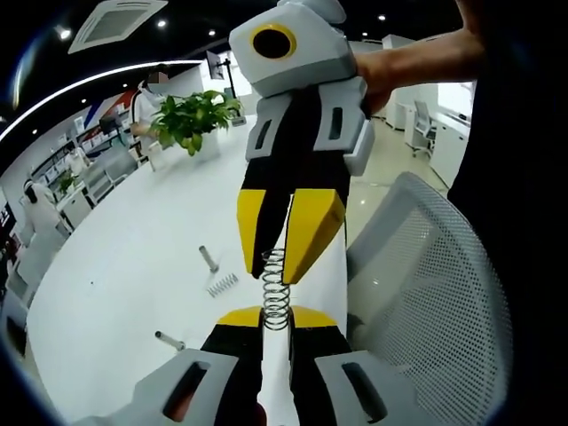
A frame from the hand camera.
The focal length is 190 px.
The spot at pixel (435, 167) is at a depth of 74 inches.
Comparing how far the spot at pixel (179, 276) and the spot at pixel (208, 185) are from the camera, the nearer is the spot at pixel (179, 276).
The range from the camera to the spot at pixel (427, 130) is 73 inches.
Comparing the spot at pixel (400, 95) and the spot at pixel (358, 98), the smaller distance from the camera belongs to the spot at pixel (358, 98).
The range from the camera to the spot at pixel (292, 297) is 10 inches.
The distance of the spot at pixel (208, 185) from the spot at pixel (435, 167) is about 112 inches.
